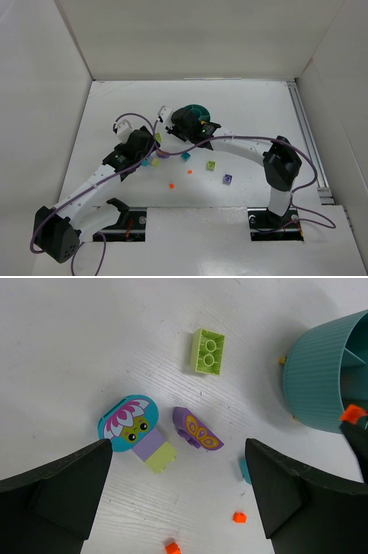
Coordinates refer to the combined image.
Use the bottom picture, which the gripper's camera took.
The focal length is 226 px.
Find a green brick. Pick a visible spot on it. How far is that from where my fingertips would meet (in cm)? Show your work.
Where the fingertips would meet: pixel (176, 443), depth ~ 14.9 cm
Green brick: pixel (207, 351), depth ~ 25.1 cm
Ahead = object depth - fingertip depth = 25.1 - 14.9 = 10.2 cm
Right of the fingertips ~ 3.1 cm
Down from the fingertips ~ -9.2 cm
Straight-line distance = sqrt(ahead**2 + right**2 + down**2) = sqrt(10.2**2 + 3.1**2 + (-9.2)**2) = 14.1 cm
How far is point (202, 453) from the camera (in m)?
0.284
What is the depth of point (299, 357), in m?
0.279
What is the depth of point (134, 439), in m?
0.219
